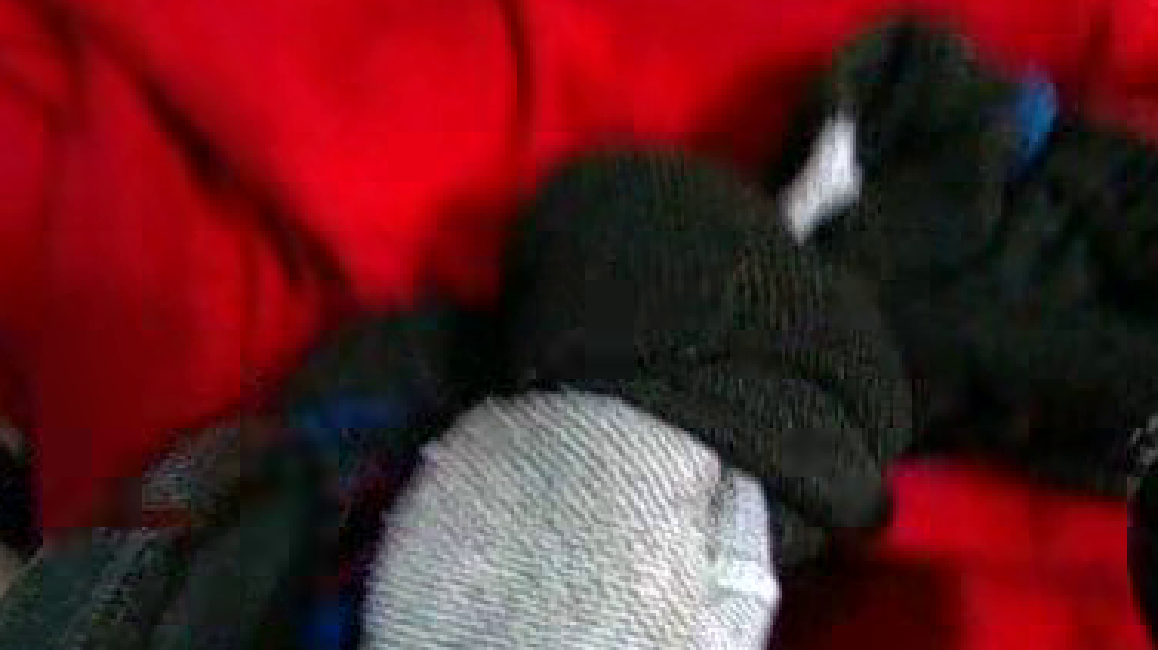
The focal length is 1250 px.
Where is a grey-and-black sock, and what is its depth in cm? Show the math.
Pixel: (605, 562)
Opposite edges: (438, 438), (766, 645)
Size in pixels = √((766 − 438)² + (645 − 438)²) = 388 px
Real size ≈ 2.8 cm
Distance = focal length × real size ÷ size in pixels = 1250 × 2.8 ÷ 388 = 9.0 cm
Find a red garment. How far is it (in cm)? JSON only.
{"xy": [53, 103], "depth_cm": 13.5}
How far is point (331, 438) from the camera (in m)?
0.097
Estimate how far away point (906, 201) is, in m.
0.127
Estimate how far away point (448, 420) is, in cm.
9.9
